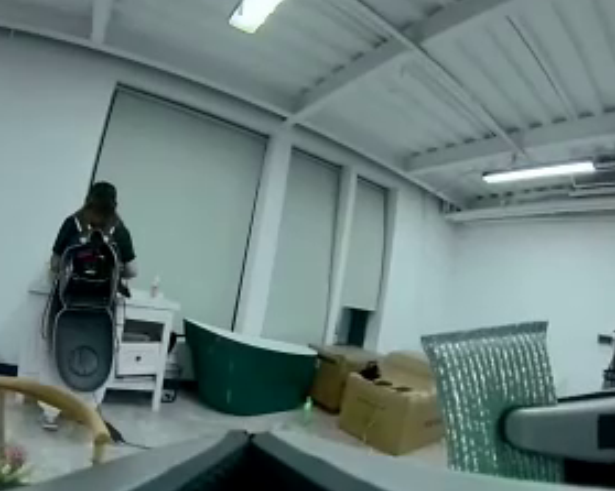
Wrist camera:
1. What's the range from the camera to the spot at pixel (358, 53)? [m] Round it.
It's about 2.54 m away.
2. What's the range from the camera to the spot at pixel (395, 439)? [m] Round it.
It's about 2.11 m away.
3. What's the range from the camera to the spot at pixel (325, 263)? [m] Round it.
It's about 3.83 m away.
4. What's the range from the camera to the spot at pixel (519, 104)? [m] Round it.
It's about 2.79 m away.
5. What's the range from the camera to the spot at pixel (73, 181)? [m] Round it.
It's about 2.22 m away.
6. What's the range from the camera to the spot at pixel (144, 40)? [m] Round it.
It's about 2.33 m away.
